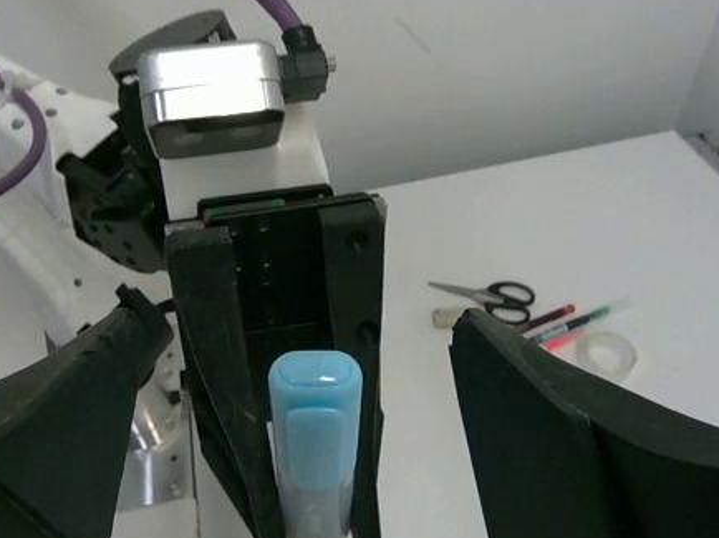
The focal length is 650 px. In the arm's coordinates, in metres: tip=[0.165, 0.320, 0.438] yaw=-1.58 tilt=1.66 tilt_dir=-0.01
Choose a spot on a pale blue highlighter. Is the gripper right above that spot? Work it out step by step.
Pale blue highlighter: at (315, 384)
Spot straight below the gripper: (304, 368)
Gap right in the picture ≈ 0.002 m
Gap up in the picture ≈ -0.005 m
Picture right, in the arm's axes = (cos(yaw), sin(yaw)) = (cos(-1.58), sin(-1.58)) = (-0.009, -1.000)
Picture up, in the arm's axes = (-sin(yaw), cos(yaw)) = (1.000, -0.009)
Move = gap right × picture right + gap up × picture up = 0.002 × (-0.009, -1.000) + (-0.005) × (1.000, -0.009) = (-0.005, -0.002) m
New position = tip + move = (0.165, 0.320) + (-0.005, -0.002) = (0.160, 0.318) m
Length of the move = √((-0.005)² + (-0.002)²) = 0.005 m
Lined up (within 0.02 m)? 0.005 < 0.02, so yes
